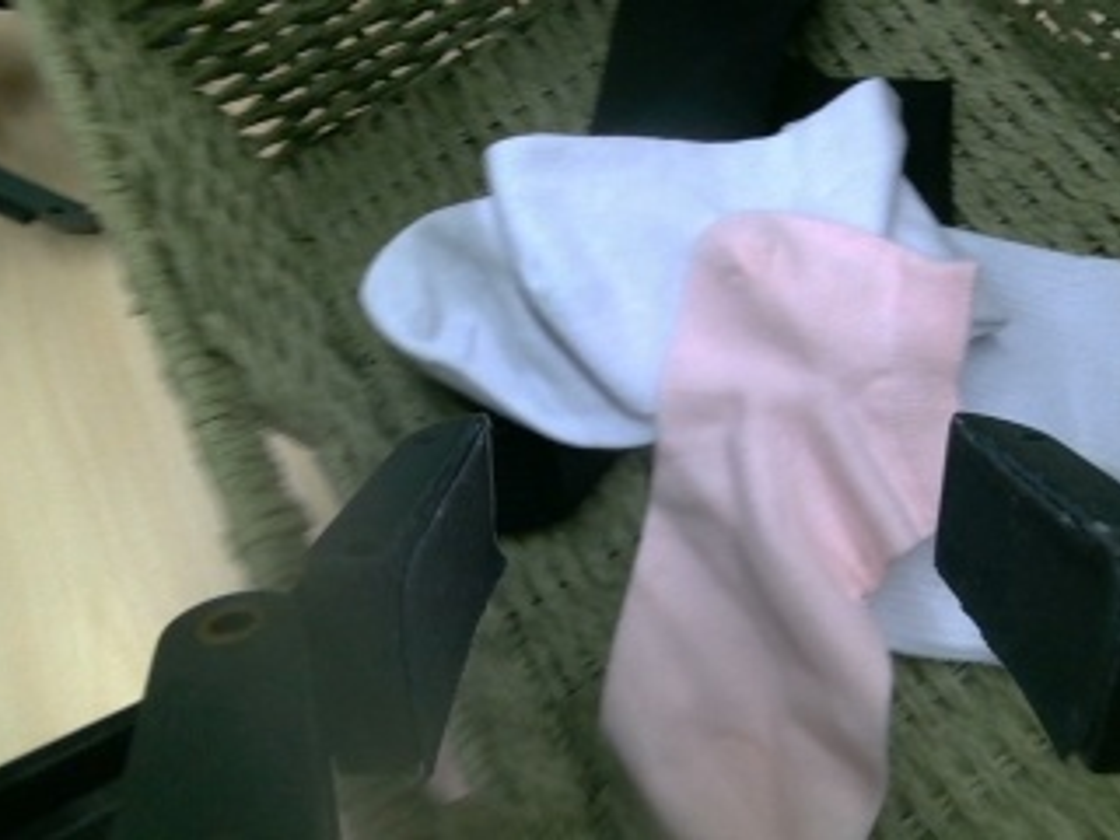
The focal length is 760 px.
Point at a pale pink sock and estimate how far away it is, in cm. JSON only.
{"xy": [817, 344], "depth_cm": 18.8}
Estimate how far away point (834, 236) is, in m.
0.20
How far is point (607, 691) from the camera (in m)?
0.20
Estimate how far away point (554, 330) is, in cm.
20.7
